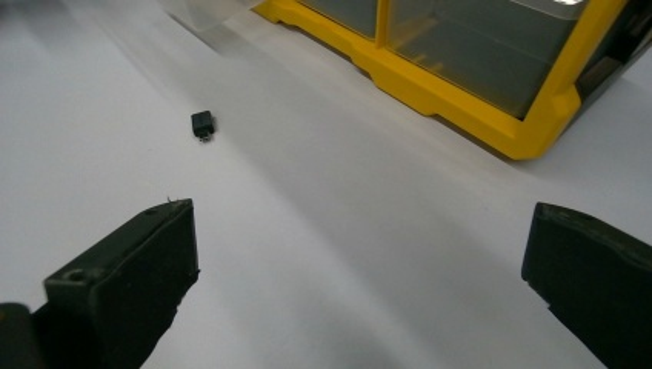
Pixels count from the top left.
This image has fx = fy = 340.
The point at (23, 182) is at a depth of 22.7 centimeters.
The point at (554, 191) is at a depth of 19.8 centimeters.
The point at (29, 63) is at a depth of 31.5 centimeters.
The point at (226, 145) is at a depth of 23.7 centimeters.
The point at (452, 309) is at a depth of 16.2 centimeters.
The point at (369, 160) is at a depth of 22.1 centimeters.
